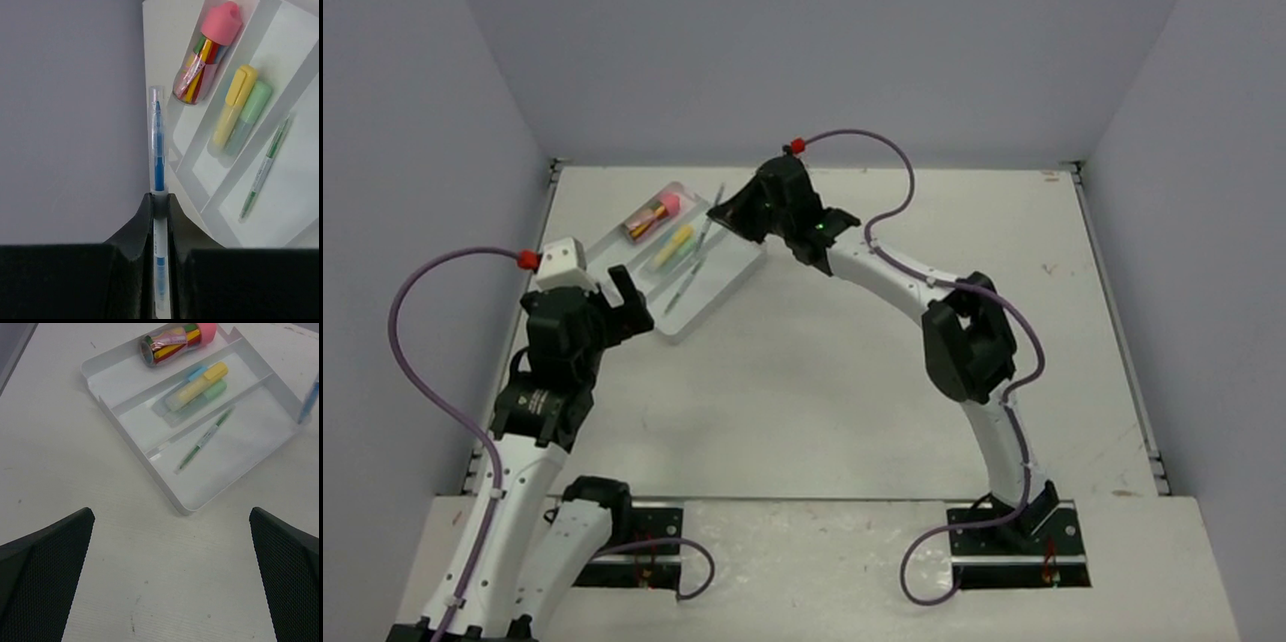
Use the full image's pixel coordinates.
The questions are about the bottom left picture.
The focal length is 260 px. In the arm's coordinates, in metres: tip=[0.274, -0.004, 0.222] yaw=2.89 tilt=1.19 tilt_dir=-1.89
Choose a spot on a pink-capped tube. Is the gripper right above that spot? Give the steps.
Pink-capped tube: at (178, 336)
Spot straight below the gripper: (146, 554)
Offset right in the picture ≈ 0.032 m
Offset up in the picture ≈ 0.319 m
Picture right, in the arm's axes = (cos(yaw), sin(yaw)) = (cos(2.89), sin(2.89)) = (-0.969, 0.249)
Picture up, in the arm's axes = (-sin(yaw), cos(yaw)) = (-0.249, -0.969)
Move = offset right * picture right + offset up * picture up = 0.032 * (-0.969, 0.249) + 0.319 * (-0.249, -0.969) = (-0.110, -0.301) m
Target = tip + move = (0.274, -0.004) + (-0.110, -0.301) = (0.164, -0.305) m
Distance to move = sqrt((-0.110)^2 + (-0.301)^2) = 0.320 m
Lined up (within 0.02 m)? 0.320 >= 0.02, so no
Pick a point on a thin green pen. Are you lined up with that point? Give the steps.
Thin green pen: at (205, 439)
Spot straight below the gripper: (146, 554)
Offset right in the picture ≈ 0.083 m
Offset up in the picture ≈ 0.172 m
Picture right, in the arm's axes = (cos(yaw), sin(yaw)) = (cos(2.89), sin(2.89)) = (-0.969, 0.249)
Picture up, in the arm's axes = (-sin(yaw), cos(yaw)) = (-0.249, -0.969)
Move = offset right * picture right + offset up * picture up = 0.083 * (-0.969, 0.249) + 0.172 * (-0.249, -0.969) = (-0.123, -0.146) m
Target = tip + move = (0.274, -0.004) + (-0.123, -0.146) = (0.151, -0.150) m
Distance to move = sqrt((-0.123)^2 + (-0.146)^2) = 0.191 m
Lined up (within 0.02 m)? 0.191 >= 0.02, so no
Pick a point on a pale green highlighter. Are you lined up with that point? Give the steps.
Pale green highlighter: at (203, 393)
Spot straight below the gripper: (146, 554)
Offset right in the picture ≈ 0.076 m
Offset up in the picture ≈ 0.242 m
Picture right, in the arm's axes = (cos(yaw), sin(yaw)) = (cos(2.89), sin(2.89)) = (-0.969, 0.249)
Picture up, in the arm's axes = (-sin(yaw), cos(yaw)) = (-0.249, -0.969)
Move = offset right * picture right + offset up * picture up = 0.076 * (-0.969, 0.249) + 0.242 * (-0.249, -0.969) = (-0.134, -0.216) m
Target = tip + move = (0.274, -0.004) + (-0.134, -0.216) = (0.140, -0.220) m
Distance to move = sqrt((-0.134)^2 + (-0.216)^2) = 0.254 m
Lined up (within 0.02 m)? 0.254 >= 0.02, so no
